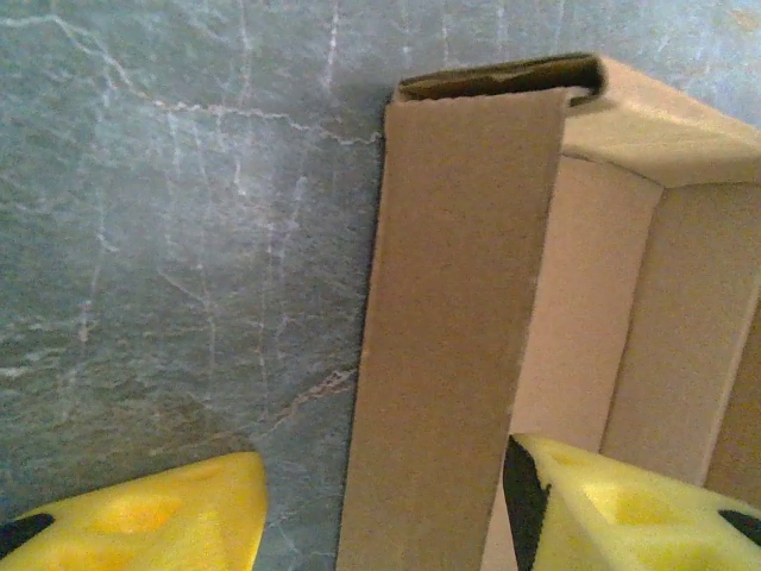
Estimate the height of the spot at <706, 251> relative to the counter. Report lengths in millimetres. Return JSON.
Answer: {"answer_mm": 21}
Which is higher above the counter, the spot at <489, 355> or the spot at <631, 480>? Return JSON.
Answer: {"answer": "spot at <631, 480>"}
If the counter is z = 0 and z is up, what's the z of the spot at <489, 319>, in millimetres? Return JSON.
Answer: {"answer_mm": 33}
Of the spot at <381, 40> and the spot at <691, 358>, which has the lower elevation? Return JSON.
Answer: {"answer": "spot at <381, 40>"}
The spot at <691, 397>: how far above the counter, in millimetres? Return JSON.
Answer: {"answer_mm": 29}
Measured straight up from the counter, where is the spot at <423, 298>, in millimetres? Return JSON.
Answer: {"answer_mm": 19}
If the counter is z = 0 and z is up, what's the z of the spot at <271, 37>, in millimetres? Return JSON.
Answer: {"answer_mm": 0}
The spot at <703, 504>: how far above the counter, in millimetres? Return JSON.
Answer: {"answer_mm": 64}
